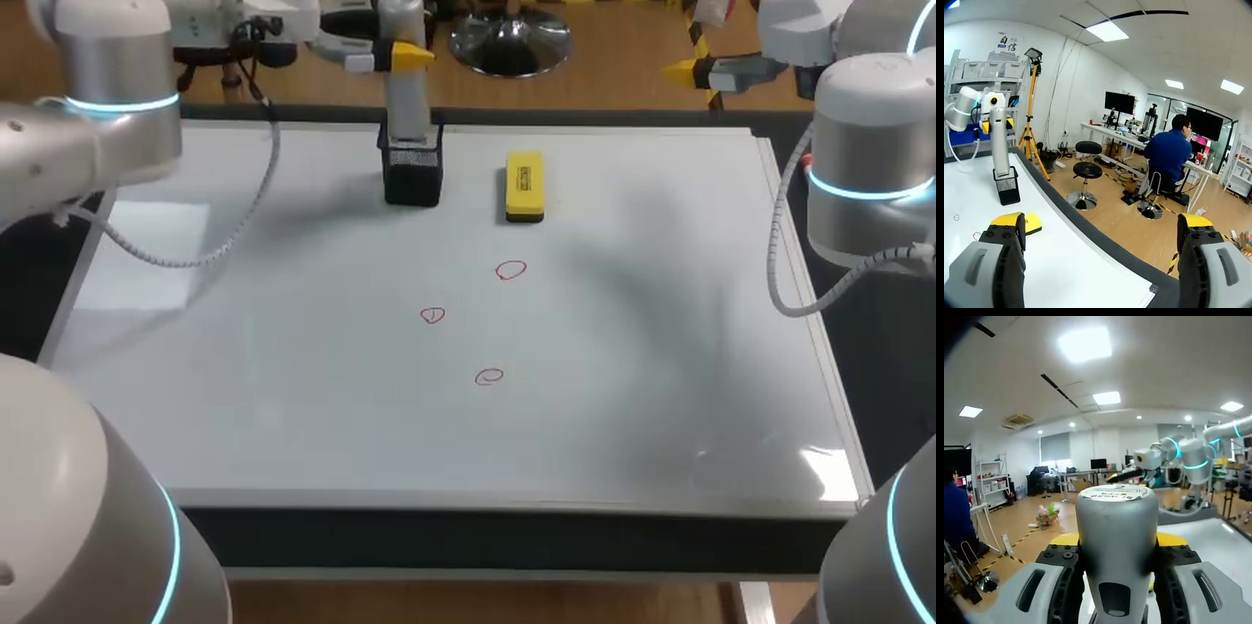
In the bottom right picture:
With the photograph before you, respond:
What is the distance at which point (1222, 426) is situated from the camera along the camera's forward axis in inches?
18.22

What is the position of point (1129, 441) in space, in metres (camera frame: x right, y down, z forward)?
(1.129, -1.040, 4.862)

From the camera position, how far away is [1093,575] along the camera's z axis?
7.5 cm

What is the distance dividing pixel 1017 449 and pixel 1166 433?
570.7cm

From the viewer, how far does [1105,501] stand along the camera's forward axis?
0.07 metres

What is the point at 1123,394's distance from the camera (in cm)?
281.7

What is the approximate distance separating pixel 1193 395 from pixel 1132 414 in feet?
6.47

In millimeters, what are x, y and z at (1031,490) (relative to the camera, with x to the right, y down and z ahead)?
(-2750, 784, 5068)

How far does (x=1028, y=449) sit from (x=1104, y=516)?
586.2cm

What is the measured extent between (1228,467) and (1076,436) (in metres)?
5.51

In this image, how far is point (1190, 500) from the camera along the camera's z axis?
1.89 m

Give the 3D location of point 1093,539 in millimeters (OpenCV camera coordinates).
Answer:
(-4, 41, 73)

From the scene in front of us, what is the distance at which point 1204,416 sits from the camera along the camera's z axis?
3.38 m

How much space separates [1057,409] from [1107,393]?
57.19 inches

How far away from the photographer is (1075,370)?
1806mm

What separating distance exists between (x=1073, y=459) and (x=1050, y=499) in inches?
71.97

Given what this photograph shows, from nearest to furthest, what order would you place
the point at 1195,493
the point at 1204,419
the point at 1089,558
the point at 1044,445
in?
1. the point at 1089,558
2. the point at 1195,493
3. the point at 1204,419
4. the point at 1044,445

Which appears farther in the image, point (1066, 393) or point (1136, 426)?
point (1136, 426)

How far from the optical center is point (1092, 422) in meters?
4.60

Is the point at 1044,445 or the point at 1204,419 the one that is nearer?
the point at 1204,419

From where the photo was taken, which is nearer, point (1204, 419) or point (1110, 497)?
point (1110, 497)

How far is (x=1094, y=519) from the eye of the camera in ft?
0.24

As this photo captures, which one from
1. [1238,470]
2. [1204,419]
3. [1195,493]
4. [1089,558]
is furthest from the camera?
[1204,419]
